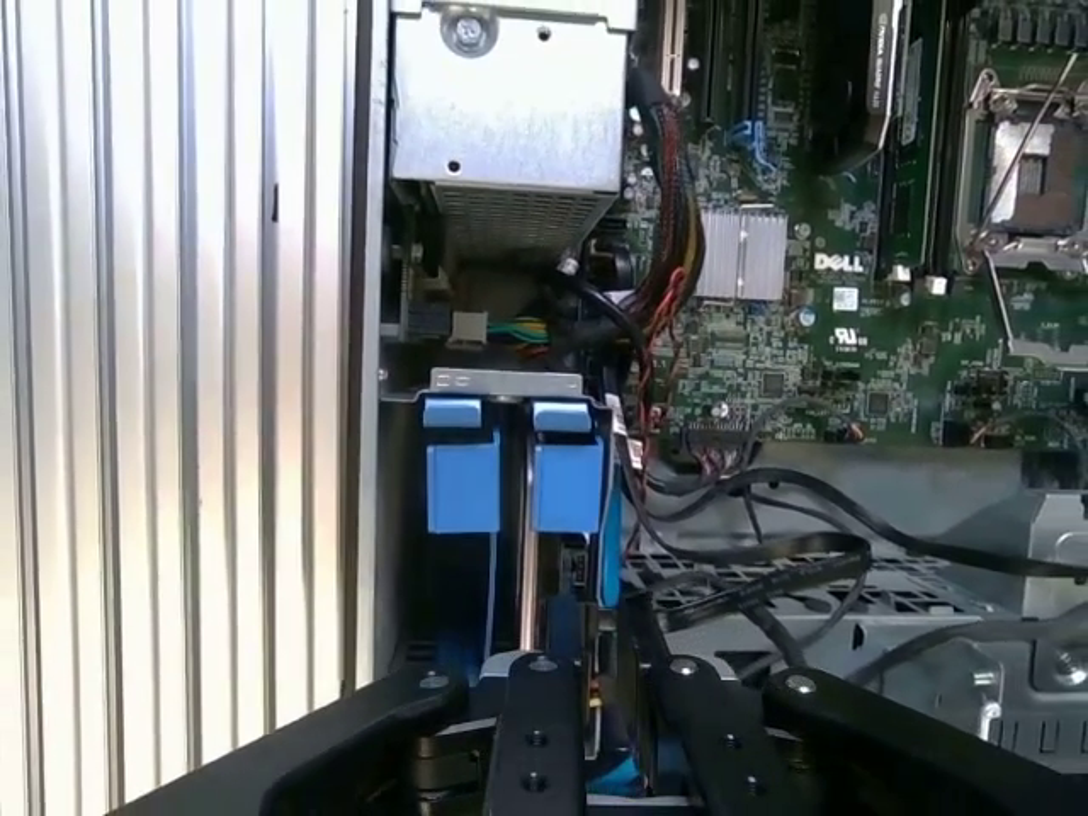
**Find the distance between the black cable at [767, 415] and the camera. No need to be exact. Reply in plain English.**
In camera coordinates, the black cable at [767, 415] has a depth of 35 cm.

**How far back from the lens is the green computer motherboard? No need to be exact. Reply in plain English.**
The estimated depth of the green computer motherboard from the camera is 35 cm.

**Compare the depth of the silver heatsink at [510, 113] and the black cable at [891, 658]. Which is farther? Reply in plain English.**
Of the silver heatsink at [510, 113] and the black cable at [891, 658], the one farther from the camera is the black cable.

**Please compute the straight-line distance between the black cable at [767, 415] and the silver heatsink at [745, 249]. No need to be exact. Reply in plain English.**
The segment joining the black cable at [767, 415] and the silver heatsink at [745, 249] has a length of 8 cm.

